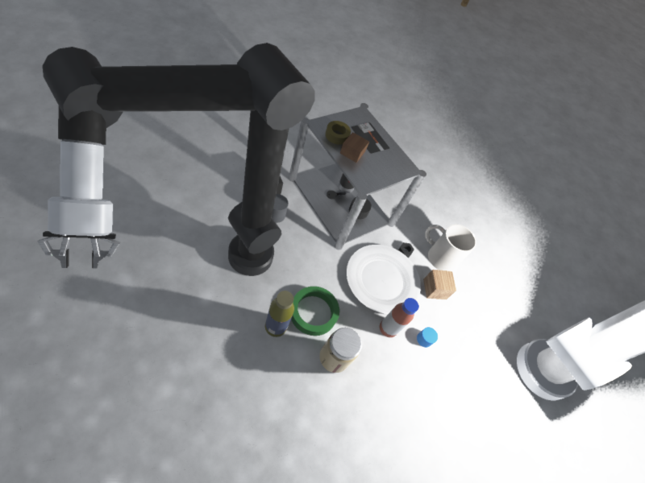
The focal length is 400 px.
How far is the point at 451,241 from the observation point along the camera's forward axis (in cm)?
100.2

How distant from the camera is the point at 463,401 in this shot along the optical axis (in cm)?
82.3

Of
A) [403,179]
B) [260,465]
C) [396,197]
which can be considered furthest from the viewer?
[396,197]

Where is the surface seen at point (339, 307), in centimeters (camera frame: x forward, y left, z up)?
(85.0, -3.5, -13.8)

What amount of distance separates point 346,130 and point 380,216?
25.9cm

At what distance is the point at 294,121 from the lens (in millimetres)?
542

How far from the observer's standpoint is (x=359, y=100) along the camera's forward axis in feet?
4.198

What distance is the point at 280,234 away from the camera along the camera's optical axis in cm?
79.5

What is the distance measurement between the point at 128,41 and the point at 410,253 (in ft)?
3.373

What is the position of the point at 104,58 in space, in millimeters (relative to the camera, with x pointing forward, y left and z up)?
(1134, 613, 516)

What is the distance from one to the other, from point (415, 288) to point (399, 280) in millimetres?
41

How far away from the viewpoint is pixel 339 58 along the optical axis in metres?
1.381

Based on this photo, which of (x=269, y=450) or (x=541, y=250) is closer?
(x=269, y=450)

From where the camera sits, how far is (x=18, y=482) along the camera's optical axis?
0.606 metres

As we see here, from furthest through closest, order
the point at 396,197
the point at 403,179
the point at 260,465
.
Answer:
1. the point at 396,197
2. the point at 403,179
3. the point at 260,465

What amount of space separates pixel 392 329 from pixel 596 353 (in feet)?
1.221

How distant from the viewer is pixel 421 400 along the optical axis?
2.641 feet

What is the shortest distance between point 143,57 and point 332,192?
695mm

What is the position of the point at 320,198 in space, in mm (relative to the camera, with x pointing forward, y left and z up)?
(1021, 5, 109)

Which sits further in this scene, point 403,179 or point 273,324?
point 403,179

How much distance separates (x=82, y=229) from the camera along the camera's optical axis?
55.3 cm

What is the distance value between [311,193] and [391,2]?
113.3 cm
